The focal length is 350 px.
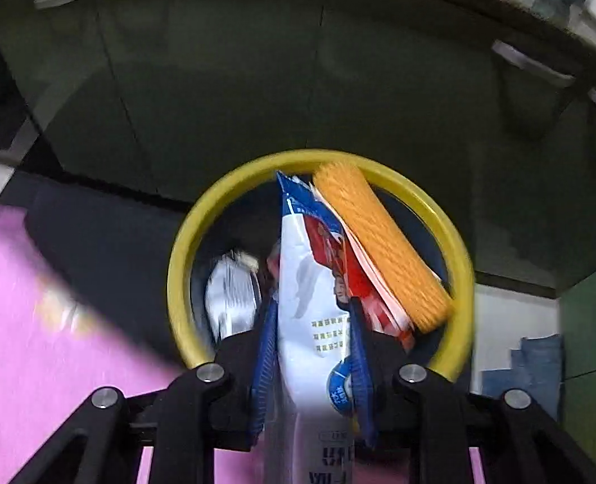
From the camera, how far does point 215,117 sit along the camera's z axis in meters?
0.63

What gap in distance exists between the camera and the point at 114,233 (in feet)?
3.18

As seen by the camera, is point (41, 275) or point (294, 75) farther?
point (294, 75)

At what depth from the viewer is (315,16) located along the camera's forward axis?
1.317 feet

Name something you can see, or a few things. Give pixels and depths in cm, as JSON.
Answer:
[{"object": "white wrapper", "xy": [313, 322], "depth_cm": 10.4}]

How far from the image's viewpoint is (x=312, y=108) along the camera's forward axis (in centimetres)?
55.7

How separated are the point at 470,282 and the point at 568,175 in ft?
1.59

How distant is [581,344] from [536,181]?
0.61 metres

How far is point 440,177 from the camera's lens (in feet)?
2.05

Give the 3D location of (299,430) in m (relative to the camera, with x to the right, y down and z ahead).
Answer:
(0.000, 0.056, 0.092)

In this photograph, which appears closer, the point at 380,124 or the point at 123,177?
the point at 380,124

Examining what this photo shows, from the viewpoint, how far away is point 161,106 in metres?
0.63

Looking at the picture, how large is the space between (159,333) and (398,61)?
0.84m

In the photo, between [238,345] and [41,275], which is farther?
[41,275]

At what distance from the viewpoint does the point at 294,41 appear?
17.62 inches

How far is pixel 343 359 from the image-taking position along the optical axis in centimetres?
10.0

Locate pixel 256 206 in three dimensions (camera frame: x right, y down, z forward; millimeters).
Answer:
(-36, -31, 300)

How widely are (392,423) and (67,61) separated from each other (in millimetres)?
815
